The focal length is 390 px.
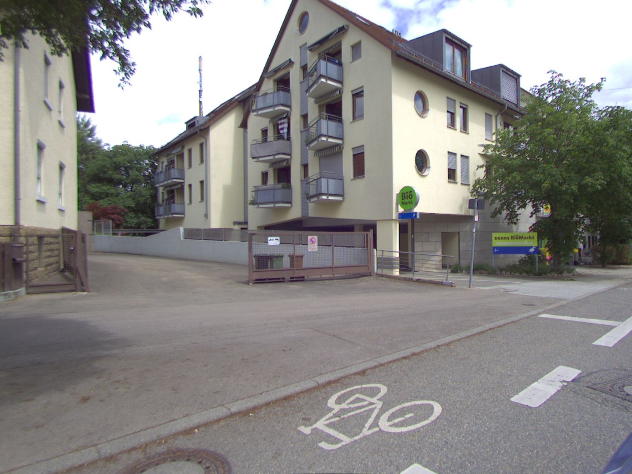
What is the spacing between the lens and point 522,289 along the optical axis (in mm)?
12215

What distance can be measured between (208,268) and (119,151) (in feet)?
84.1

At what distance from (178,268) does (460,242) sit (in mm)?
14610

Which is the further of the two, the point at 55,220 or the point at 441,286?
the point at 55,220

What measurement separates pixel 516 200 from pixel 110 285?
21.4 m

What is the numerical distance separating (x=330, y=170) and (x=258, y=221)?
774cm

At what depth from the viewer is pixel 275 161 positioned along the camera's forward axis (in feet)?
80.2

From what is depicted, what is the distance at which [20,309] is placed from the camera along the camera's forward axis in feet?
27.8

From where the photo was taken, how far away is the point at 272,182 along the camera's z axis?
25.0m

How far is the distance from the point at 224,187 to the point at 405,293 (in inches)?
833

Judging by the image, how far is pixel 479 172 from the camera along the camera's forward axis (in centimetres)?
2179

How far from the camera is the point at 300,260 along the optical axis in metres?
13.5

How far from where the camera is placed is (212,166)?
28729 mm

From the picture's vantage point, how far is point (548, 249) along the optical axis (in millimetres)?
19710

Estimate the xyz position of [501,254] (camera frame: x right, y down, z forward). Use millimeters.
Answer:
(10851, 969, 22378)

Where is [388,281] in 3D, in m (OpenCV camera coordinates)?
(2.53, 1.49, 13.55)

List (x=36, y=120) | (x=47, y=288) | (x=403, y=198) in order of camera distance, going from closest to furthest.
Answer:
(x=47, y=288), (x=36, y=120), (x=403, y=198)

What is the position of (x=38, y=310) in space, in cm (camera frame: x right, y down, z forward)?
(-570, 145, 836)

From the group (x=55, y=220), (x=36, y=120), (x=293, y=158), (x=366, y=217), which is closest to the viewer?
(x=36, y=120)

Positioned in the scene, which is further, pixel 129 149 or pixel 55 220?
pixel 129 149

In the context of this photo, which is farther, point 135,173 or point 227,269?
point 135,173

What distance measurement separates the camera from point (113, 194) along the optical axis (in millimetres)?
35218

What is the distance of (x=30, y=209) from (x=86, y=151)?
33.5 metres
